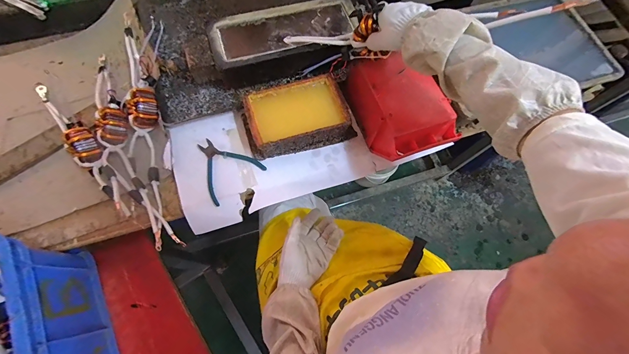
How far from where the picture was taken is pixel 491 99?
13.43 inches

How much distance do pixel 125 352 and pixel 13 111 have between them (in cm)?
59.1

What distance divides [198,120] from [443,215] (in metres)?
1.249

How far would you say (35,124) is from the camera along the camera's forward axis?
62.8 centimetres

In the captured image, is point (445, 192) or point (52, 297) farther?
point (445, 192)

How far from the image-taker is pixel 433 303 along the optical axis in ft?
0.899

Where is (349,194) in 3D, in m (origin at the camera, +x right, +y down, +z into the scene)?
(0.157, 0.076, 1.255)

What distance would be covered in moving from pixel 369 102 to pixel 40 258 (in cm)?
63.9

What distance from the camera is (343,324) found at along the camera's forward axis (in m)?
0.400

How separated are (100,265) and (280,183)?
16.16 inches

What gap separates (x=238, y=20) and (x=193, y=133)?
0.272 m

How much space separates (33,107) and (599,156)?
0.997 meters

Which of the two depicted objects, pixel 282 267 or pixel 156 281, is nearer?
pixel 282 267

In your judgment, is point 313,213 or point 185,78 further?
point 185,78

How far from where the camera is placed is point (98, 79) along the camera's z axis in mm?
667

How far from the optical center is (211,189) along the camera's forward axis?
57.6 cm

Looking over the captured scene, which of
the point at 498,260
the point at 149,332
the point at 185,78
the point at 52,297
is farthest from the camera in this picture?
the point at 498,260

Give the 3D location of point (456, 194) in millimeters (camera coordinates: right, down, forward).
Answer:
(743, 93, 1462)

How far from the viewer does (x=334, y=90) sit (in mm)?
603

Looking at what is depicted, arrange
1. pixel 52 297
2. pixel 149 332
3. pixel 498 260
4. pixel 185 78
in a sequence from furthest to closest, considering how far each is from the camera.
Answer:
pixel 498 260, pixel 185 78, pixel 149 332, pixel 52 297

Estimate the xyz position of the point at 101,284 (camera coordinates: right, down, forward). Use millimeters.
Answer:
(-431, 218, 568)

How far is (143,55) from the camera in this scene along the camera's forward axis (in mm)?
627

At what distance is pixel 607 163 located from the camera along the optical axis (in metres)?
0.248
